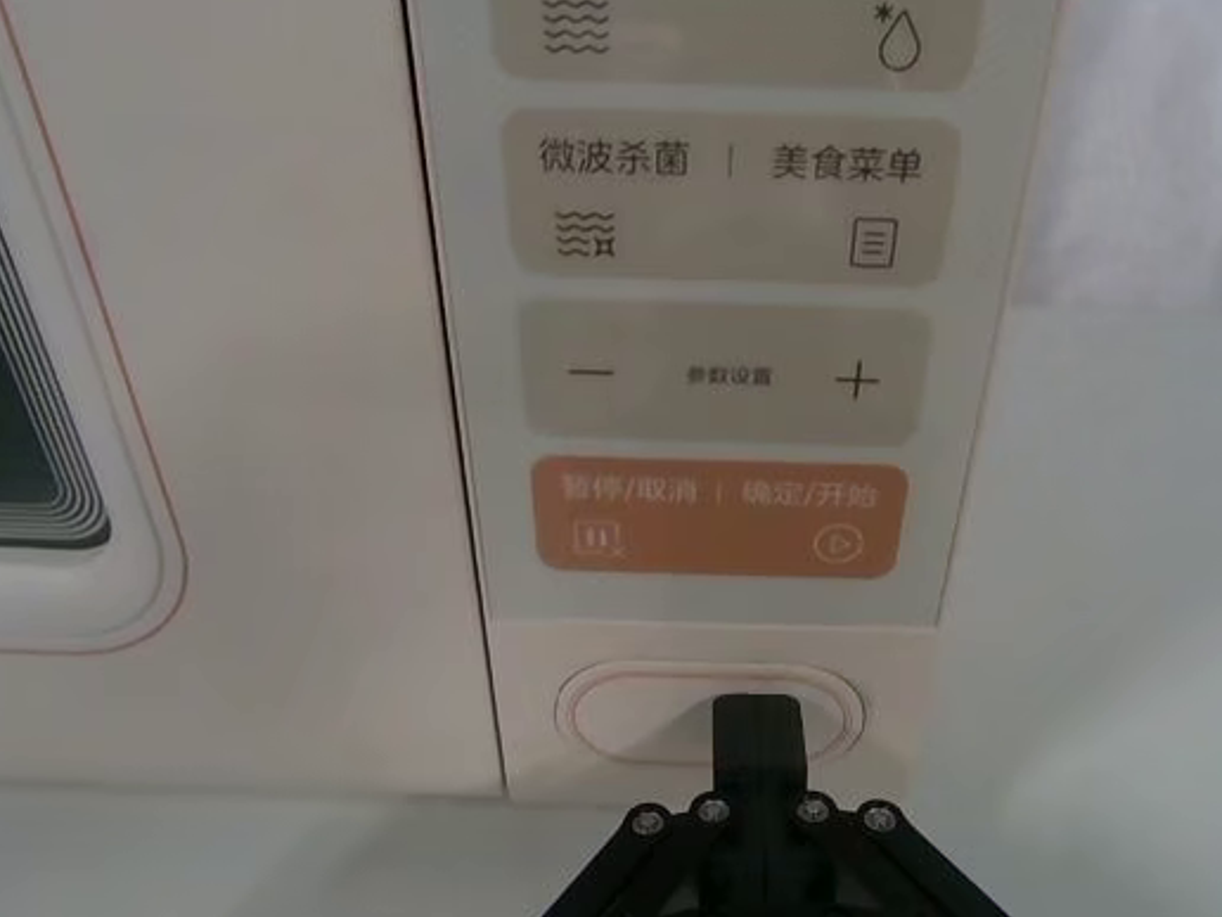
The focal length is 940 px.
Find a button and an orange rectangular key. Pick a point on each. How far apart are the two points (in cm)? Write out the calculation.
Button: pixel (628, 714), depth ~ 17.3 cm
Orange rectangular key: pixel (723, 515), depth ~ 14.9 cm
Gap in the image plane ~ 4.4 cm
Depth gap = 17.3 - 14.9 = 2.4 cm
Total distance = sqrt(gap in the image plane**2 + depth gap**2) = sqrt(4.4**2 + 2.4**2) = 5.0 cm
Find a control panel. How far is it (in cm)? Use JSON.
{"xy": [723, 249], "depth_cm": 12.6}
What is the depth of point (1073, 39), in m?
0.447
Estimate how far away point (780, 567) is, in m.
0.154
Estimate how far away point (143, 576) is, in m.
0.161
